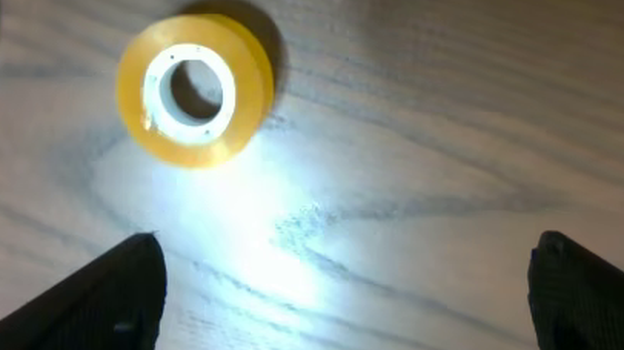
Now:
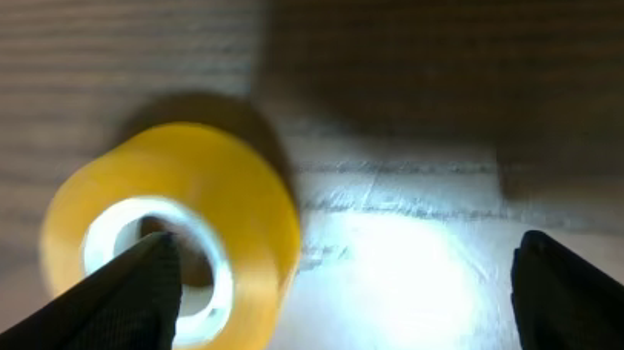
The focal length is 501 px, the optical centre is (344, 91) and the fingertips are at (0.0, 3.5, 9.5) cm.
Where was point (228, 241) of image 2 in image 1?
[237, 89]
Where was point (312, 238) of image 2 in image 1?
[277, 110]
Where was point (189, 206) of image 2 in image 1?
[223, 60]
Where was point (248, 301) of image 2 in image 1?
[233, 131]
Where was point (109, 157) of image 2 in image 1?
[180, 18]
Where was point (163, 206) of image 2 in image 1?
[208, 55]
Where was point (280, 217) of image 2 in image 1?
[267, 88]
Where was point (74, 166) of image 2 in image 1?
[144, 21]
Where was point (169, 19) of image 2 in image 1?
out of view
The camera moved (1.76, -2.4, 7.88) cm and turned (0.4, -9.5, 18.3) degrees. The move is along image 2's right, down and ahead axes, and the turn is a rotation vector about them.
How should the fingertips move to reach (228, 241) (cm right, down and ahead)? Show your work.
Match in image 1: (237, 89)
Lens distortion: small
With the camera's turn undone = (237, 89) rotated by (-0.4, 9.5, -18.3) degrees = (325, 112)
Shift in y = 112 - 241 = -129 px
Pixels from centre = 112 - 91 = 21 px
Depth = (focal length · move down - pixels from centre · move ahead) / shift = (501 · (-2.4) - 21 · 7.88) / (-129) = (-1202.4 - 165.48) / (-129) = -1367.88 / (-129) = 10.6 cm
Right of the camera = (x - centre x) · depth / focal length = (228 - 344) · 10.6 / 501 = -2.5 cm
Down from the camera = (y - centre y) · depth / focal length = (241 - 91) · 10.6 / 501 = 3.2 cm
Offset = (right, down, depth) - fingertips = (-2.5, 3.2, 10.6) - (0.0, 3.5, 9.5) = (-2.5, -0.3, 1.1) cm
Between the fingers? maybe
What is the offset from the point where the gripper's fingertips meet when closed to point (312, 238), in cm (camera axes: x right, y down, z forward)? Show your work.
Match in image 1: (277, 110)
Lens distortion: small
With the camera's turn undone = (277, 110) rotated by (-0.4, 9.5, -18.3) degrees = (369, 120)
Shift in y = 120 - 238 = -118 px
Pixels from centre = 120 - 91 = 29 px
Depth = (focal length · move down - pixels from centre · move ahead) / shift = (501 · (-2.4) - 29 · 7.88) / (-118) = (-1202.4 - 228.52) / (-118) = -1430.92 / (-118) = 12.1 cm
Right of the camera = (x - centre x) · depth / focal length = (312 - 344) · 12.1 / 501 = -0.8 cm
Down from the camera = (y - centre y) · depth / focal length = (238 - 91) · 12.1 / 501 = 3.6 cm
Offset = (right, down, depth) - fingertips = (-0.8, 3.6, 12.1) - (0.0, 3.5, 9.5) = (-0.8, 0.1, 2.6) cm
Between the fingers? no
